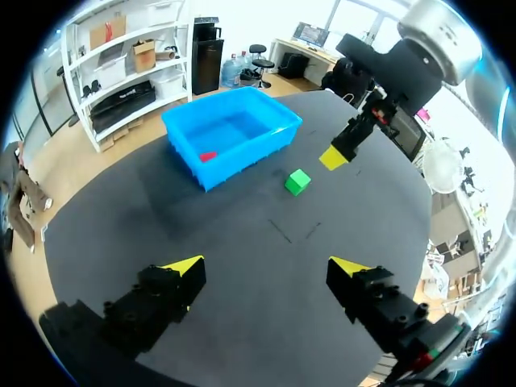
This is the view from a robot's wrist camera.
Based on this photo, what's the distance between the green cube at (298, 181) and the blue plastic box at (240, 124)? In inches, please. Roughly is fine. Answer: Approximately 8 inches
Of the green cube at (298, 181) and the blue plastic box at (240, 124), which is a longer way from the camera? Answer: The blue plastic box
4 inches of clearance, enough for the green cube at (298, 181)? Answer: Yes
